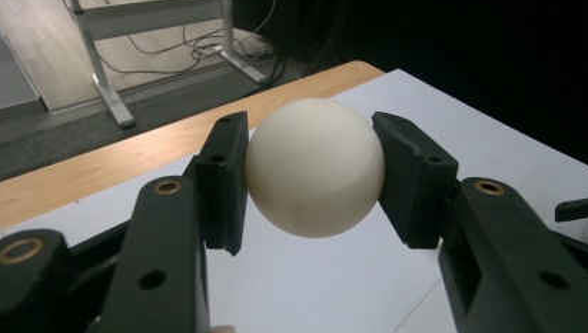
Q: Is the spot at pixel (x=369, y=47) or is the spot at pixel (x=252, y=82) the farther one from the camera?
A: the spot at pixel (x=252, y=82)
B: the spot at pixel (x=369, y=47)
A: A
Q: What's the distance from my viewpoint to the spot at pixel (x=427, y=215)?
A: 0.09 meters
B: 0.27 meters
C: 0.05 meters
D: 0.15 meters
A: A
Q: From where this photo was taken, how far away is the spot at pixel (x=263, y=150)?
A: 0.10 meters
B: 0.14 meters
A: A
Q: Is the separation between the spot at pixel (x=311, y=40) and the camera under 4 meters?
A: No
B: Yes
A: B
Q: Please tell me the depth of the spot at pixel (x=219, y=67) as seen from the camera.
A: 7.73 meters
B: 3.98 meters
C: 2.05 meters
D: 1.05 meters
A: C
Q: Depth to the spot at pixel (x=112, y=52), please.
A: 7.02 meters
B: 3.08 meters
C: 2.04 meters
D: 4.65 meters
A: C
